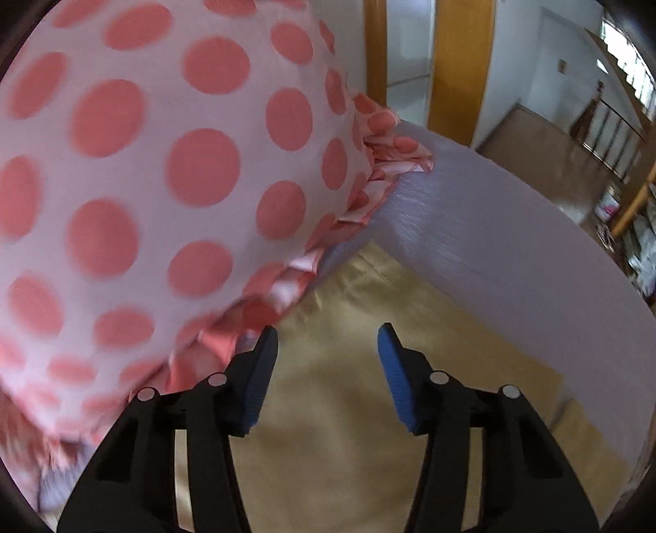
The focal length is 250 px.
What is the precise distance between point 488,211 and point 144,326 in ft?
0.850

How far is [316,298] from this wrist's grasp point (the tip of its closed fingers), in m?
0.029

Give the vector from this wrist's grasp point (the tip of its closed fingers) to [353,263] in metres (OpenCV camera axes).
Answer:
(0.016, -0.039, 0.034)

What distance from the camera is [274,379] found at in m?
0.129

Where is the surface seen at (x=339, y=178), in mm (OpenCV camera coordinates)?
(7, -55, 151)

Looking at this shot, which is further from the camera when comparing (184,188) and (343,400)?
(343,400)

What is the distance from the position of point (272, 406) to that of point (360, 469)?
5.8 cm

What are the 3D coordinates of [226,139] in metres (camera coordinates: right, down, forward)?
(-0.041, -0.052, 0.087)

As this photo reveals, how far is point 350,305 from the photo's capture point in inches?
5.79

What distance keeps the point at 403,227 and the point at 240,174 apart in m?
0.126

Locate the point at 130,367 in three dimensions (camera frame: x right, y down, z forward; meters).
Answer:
(-0.108, 0.055, 0.099)

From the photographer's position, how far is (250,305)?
149 millimetres

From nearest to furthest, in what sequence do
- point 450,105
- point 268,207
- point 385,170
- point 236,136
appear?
1. point 236,136
2. point 268,207
3. point 385,170
4. point 450,105

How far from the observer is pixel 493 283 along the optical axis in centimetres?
15.0

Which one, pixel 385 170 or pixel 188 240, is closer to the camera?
pixel 188 240

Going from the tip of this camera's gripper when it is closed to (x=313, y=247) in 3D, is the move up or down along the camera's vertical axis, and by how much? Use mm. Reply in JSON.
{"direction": "up", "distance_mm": 49}

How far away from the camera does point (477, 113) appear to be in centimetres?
91.6

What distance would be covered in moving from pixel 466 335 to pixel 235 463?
0.499 ft

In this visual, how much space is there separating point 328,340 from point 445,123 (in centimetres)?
141.1

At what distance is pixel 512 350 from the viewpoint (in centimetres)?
12.1

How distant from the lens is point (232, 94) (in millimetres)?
81

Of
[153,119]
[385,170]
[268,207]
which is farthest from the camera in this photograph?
[385,170]

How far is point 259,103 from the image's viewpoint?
0.091 metres

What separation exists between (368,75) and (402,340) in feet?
1.506

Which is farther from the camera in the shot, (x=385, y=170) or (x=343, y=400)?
(x=385, y=170)

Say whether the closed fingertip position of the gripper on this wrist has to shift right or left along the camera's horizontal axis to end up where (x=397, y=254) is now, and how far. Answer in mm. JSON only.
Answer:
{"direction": "right", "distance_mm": 47}

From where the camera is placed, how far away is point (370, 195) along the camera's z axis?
19.3cm
